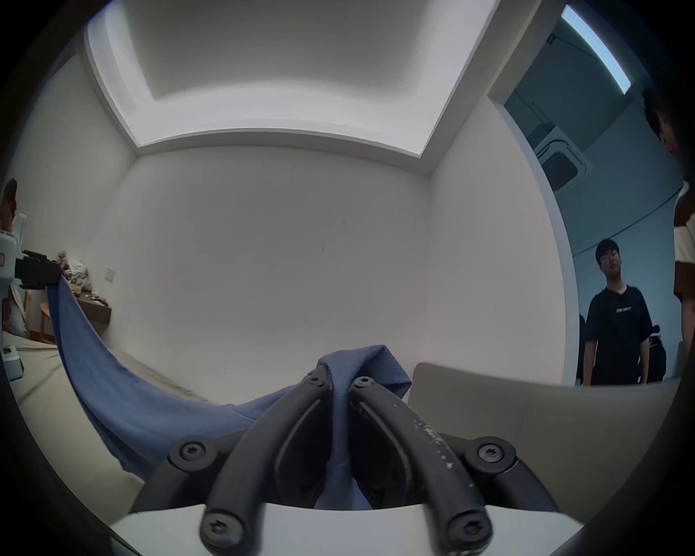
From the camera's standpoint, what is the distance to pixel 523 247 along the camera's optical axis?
1.627ft

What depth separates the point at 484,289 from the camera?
679 millimetres

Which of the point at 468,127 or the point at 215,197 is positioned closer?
the point at 468,127

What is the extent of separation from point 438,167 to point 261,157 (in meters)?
1.346

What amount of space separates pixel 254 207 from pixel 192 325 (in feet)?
2.747

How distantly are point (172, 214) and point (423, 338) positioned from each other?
1.946 m

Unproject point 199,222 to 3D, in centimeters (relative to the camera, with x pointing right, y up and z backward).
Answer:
(-102.1, 38.8, -114.2)

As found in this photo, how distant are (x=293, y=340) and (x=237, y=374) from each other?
38.1 centimetres

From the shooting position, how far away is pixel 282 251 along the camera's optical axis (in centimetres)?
115.1

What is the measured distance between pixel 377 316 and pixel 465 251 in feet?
1.870

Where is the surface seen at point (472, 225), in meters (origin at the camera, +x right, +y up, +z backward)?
(0.579, 0.246, -0.820)

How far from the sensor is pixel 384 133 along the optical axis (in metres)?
1.324

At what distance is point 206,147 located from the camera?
134.1 centimetres

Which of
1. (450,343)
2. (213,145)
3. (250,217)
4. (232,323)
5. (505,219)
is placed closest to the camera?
(505,219)

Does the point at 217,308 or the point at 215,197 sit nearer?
the point at 217,308

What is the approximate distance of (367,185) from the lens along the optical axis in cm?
134.6

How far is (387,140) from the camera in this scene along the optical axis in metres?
1.322

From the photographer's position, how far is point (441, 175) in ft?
4.021

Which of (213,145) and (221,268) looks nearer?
(221,268)

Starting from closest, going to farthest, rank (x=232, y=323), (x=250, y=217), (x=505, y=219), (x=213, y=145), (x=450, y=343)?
(x=505, y=219)
(x=450, y=343)
(x=232, y=323)
(x=250, y=217)
(x=213, y=145)

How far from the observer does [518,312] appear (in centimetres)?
48.1

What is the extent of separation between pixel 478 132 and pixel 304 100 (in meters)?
1.257

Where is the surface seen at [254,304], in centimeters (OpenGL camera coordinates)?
(-51.3, -14.1, -105.4)
